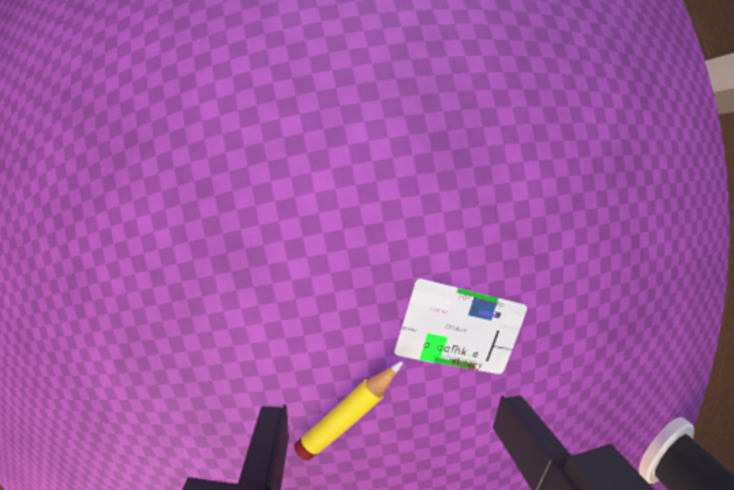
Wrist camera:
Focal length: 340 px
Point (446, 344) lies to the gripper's right.
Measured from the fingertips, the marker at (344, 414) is 11.2 centimeters away.
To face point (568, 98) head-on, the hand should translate 14.5 centimeters to the right and 15.8 centimeters up.
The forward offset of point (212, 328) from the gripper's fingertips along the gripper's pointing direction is 11.2 centimeters.
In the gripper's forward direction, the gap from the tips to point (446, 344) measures 10.5 centimeters.
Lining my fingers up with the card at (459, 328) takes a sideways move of 6.2 centimeters to the right.
